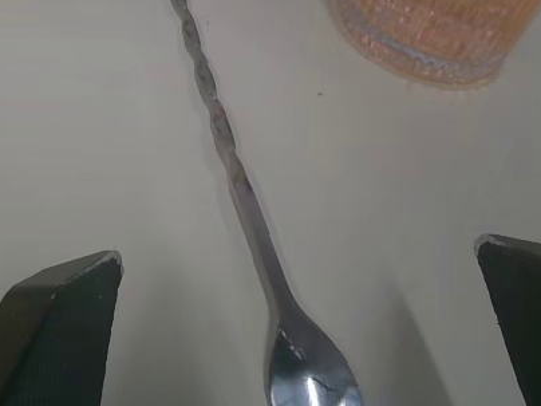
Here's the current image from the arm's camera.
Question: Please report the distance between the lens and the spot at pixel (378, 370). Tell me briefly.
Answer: 12.0 cm.

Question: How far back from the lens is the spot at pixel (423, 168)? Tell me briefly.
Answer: Approximately 16.5 cm.

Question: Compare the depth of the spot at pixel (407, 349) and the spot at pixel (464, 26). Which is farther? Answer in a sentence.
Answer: The spot at pixel (464, 26) sits farther back.

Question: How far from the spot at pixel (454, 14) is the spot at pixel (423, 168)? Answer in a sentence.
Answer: I'd say 5.1 cm.

